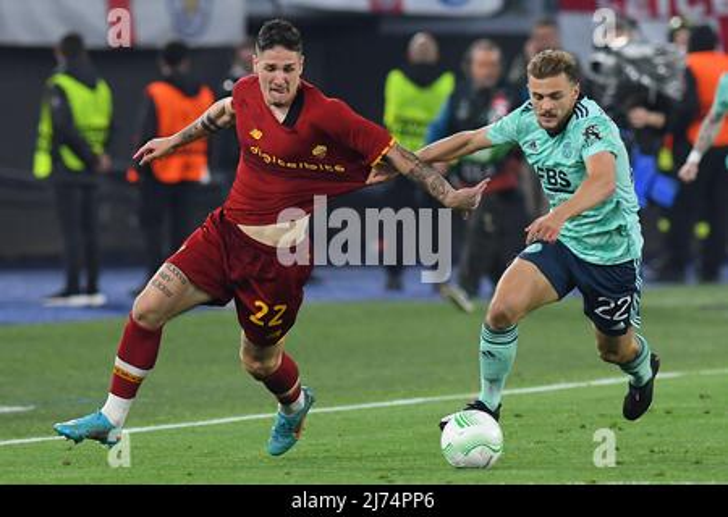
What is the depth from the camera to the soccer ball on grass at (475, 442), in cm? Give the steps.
Edges: (440, 439), (503, 439)
Real span across the view ≈ 29.6 cm
Apparent span = 503 - 440 = 63 px
Focal length ≈ 2160 px
Depth = focal length · real span / apparent span = 2160 · 29.6 / 63 = 1014.9 cm
